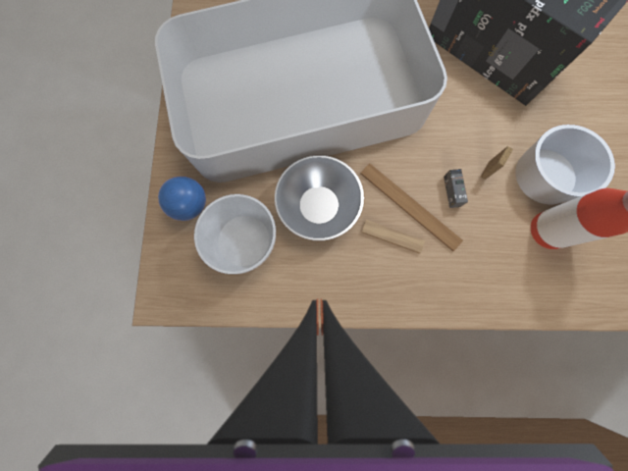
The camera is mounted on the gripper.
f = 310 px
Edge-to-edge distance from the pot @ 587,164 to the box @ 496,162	1.1 inches
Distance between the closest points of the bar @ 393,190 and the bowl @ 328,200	1.3 inches
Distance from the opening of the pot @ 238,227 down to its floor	1.9 inches
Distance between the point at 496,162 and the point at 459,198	2.7 inches
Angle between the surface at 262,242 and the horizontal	1 deg
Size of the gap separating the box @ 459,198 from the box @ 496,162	1.5 inches
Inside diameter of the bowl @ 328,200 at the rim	4.6 inches
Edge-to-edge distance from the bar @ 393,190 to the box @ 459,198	1.1 inches
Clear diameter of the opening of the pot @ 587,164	3.7 inches
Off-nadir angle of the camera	12 deg
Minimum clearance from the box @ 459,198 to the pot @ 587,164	3.5 inches
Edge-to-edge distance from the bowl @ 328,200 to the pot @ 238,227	0.4 inches
